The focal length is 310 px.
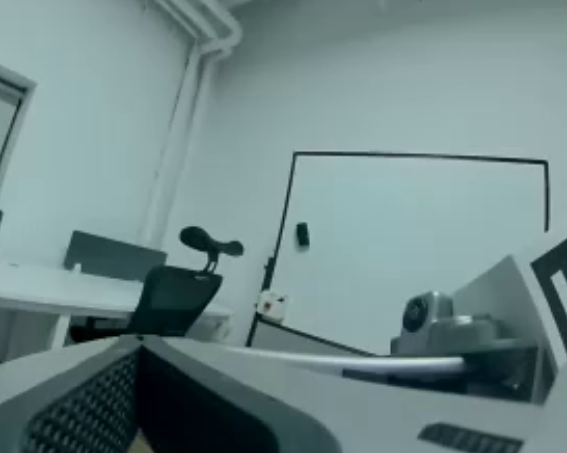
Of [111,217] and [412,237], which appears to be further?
[111,217]

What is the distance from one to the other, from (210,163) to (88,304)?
145.3cm

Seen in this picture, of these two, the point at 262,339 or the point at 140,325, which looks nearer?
the point at 140,325

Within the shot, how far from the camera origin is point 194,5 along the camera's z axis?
6.183 feet

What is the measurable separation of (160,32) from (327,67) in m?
1.23

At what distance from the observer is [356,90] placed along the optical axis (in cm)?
200.5

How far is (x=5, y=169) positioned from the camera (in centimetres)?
114.4

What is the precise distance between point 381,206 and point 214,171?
1.21m

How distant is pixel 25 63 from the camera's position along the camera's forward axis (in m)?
1.12

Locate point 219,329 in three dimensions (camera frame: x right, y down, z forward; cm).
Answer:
(-36.1, 64.0, 193.3)

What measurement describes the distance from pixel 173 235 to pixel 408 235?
150.7cm

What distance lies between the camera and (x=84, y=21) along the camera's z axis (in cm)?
139.1

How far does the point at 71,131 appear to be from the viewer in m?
1.44

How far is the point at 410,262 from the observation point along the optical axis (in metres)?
1.40

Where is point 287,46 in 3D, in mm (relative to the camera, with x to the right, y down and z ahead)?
(117, -1330, 2263)

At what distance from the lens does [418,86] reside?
1862mm

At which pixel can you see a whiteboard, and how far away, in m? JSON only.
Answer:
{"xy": [416, 237], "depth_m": 1.410}

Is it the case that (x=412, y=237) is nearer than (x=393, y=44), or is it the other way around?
(x=412, y=237)
